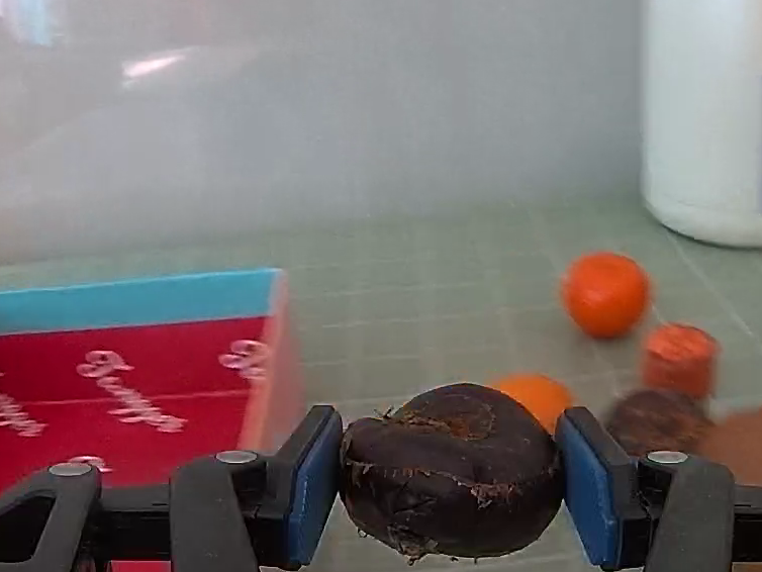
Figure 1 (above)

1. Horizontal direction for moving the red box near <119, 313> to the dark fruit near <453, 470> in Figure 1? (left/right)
right
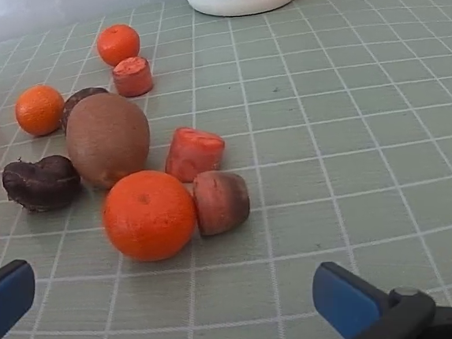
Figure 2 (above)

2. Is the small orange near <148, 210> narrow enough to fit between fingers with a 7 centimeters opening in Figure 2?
Yes
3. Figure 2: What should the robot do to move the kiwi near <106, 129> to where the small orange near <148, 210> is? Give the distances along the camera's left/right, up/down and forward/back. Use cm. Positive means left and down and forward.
-2.7, 3.9, -5.0
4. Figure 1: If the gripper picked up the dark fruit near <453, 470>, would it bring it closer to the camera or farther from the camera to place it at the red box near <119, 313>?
farther
